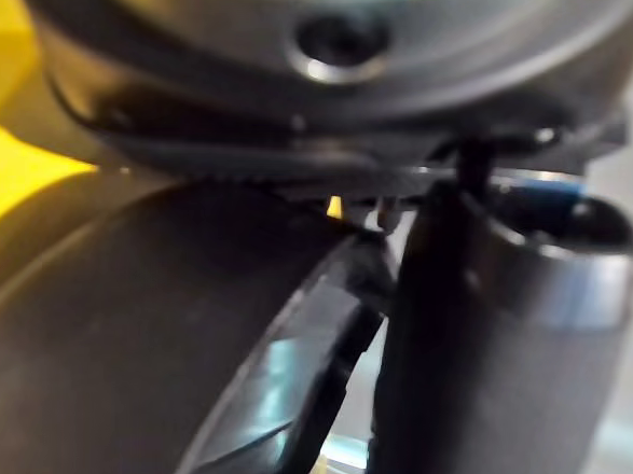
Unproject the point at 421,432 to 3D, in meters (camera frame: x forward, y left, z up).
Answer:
(0.046, -0.016, -0.030)

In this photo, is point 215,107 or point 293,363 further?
point 293,363

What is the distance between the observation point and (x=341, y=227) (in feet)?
0.201

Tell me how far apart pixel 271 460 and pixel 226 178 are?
0.325ft

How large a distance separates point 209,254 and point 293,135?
0.025 metres

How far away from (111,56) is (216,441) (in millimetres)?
103

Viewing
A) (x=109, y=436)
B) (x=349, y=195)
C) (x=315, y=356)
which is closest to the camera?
(x=109, y=436)

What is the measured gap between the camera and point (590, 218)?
45 mm

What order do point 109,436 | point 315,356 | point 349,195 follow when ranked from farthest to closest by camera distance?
point 315,356 → point 349,195 → point 109,436

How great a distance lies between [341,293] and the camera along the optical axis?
0.298 ft

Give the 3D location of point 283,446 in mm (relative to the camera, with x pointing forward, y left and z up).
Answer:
(106, 12, -72)

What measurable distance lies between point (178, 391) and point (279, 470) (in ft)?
0.288

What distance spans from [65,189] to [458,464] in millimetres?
78

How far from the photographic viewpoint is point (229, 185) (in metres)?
0.066

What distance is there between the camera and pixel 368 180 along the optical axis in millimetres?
53

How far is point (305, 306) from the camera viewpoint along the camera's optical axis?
0.296ft

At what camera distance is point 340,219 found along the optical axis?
0.065m

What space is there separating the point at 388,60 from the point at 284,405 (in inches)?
4.07

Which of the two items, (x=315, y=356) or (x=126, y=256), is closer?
(x=126, y=256)

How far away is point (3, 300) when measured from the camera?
0.167 ft

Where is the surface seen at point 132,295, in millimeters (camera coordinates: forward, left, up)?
(51, 28, -9)

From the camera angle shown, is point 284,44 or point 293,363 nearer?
point 284,44

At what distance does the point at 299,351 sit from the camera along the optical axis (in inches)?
3.93
